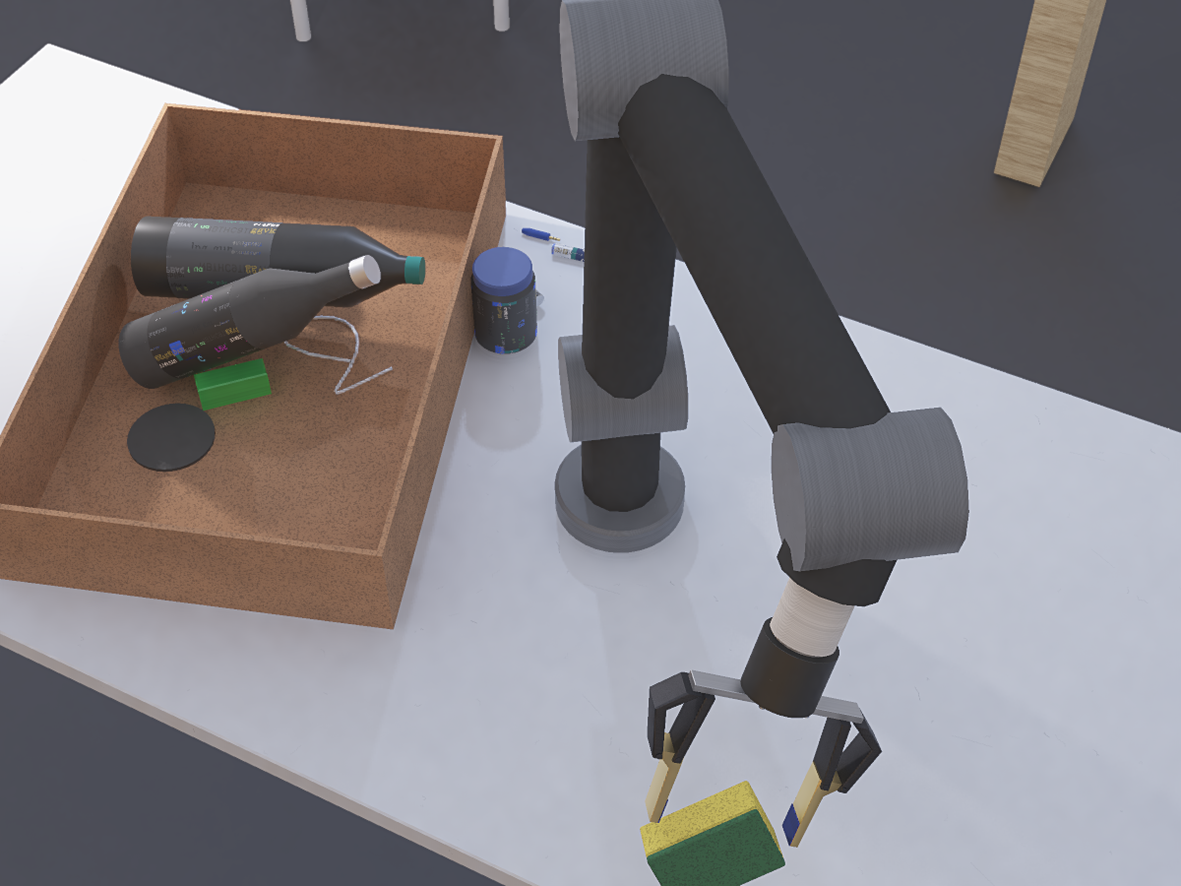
**Question:** Distance from camera to the coaster at 170,437: does it exceed 1 m? (Y/N)
**Answer:** Y

**Question:** How far is the block at 232,384 from me, looking through this camera? Round it.
**Answer:** roughly 1.8 m

**Question:** Which of the jar at 504,300 or the spot at 965,43 is the shorter distance from the camera?
**Answer:** the jar at 504,300

**Question:** Depth of the spot at 212,190 from the viewer? Round it.
**Answer:** roughly 2.0 m

**Question:** Tell me which of the spot at 166,134 and the spot at 125,550 sits nearer to the lens.
**Answer:** the spot at 125,550

